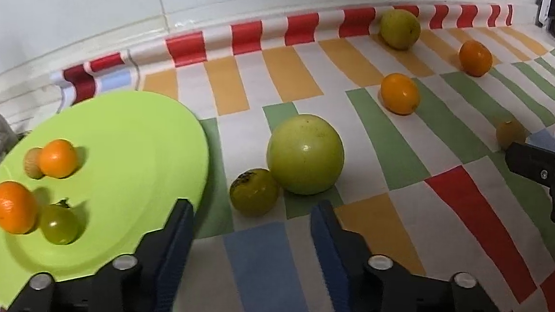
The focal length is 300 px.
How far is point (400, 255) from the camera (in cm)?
14.4
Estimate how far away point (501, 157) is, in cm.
17.9
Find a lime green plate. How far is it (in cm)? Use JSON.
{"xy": [139, 140], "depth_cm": 23.6}
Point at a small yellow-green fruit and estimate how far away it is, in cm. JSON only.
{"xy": [254, 191], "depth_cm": 16.7}
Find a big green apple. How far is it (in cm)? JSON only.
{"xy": [305, 153], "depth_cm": 16.8}
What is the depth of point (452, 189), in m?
0.17
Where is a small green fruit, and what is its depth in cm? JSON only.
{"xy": [60, 224], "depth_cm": 15.8}
